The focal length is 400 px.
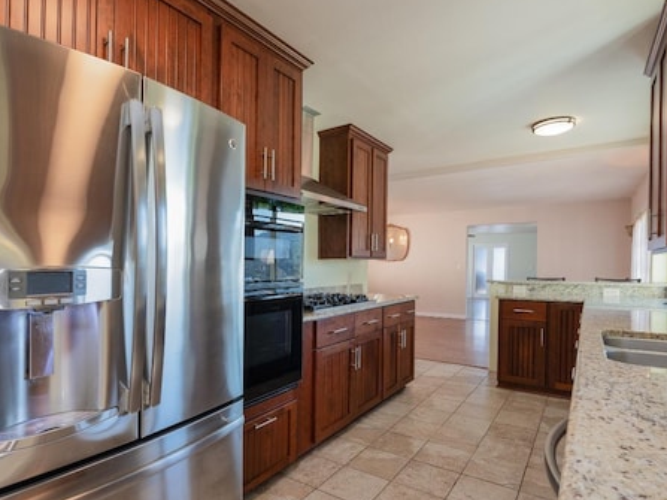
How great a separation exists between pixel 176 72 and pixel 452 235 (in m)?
7.89

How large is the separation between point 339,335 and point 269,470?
94 cm

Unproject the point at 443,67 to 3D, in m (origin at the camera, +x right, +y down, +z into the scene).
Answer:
(0.70, -1.14, 2.62)

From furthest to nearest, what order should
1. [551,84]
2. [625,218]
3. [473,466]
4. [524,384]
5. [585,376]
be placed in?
1. [625,218]
2. [524,384]
3. [551,84]
4. [473,466]
5. [585,376]

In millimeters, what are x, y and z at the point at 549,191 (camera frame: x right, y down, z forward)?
(3501, -914, 6608)

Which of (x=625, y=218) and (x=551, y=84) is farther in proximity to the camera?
(x=625, y=218)

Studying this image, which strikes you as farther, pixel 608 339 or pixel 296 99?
pixel 296 99

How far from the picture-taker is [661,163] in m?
2.18

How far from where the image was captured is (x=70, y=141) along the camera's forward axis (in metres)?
0.98

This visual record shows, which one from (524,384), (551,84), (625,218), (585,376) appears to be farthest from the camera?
(625,218)

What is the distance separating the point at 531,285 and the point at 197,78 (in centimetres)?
357

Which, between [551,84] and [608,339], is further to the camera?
[551,84]

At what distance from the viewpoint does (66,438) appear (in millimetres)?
935

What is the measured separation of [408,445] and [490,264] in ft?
23.5

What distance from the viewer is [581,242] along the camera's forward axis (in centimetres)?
775

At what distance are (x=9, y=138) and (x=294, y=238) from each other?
1.53 meters

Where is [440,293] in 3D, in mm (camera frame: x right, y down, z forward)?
(2411, 1012, 8949)

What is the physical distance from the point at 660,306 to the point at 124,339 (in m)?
3.66

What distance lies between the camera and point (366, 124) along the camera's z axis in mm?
3584

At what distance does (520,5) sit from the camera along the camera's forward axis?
2.03 metres

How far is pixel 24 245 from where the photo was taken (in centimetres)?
88

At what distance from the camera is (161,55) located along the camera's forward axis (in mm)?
1660

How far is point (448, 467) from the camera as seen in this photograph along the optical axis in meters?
2.26
